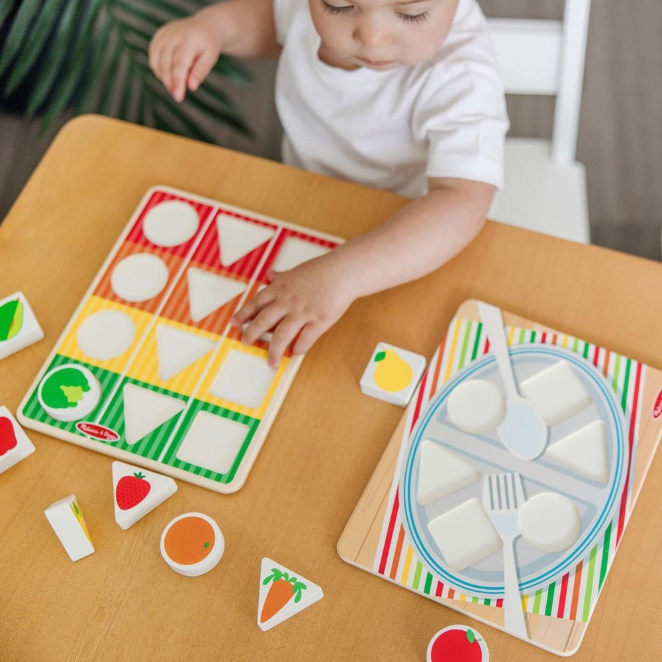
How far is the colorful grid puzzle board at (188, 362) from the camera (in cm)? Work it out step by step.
Edge pixels: (220, 204), (133, 464)
Real size: about 25.6 cm
Apparent size = sqrt((220 - 133)^2 + (464 - 204)^2) = 274 px
Focal length: about 740 px
Distance from the camera = focal length * real size / apparent size = 740 * 25.6 / 274 = 69.1 cm
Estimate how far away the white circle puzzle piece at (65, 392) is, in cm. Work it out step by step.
Edge pixels: (37, 392), (101, 392)
Real size: about 5.8 cm
Apparent size = 101 - 37 = 64 px
Distance from the camera = focal length * real size / apparent size = 740 * 5.8 / 64 = 67.1 cm
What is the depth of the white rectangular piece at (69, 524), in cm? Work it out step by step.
Edge pixels: (58, 501), (83, 558)
Real size: about 5.1 cm
Apparent size = sqrt((83 - 58)^2 + (558 - 501)^2) = 62 px
Distance from the camera = focal length * real size / apparent size = 740 * 5.1 / 62 = 60.9 cm
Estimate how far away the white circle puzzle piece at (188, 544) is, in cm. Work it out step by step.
Edge pixels: (160, 544), (224, 544)
Real size: about 5.3 cm
Apparent size = 224 - 160 = 64 px
Distance from the camera = focal length * real size / apparent size = 740 * 5.3 / 64 = 61.3 cm
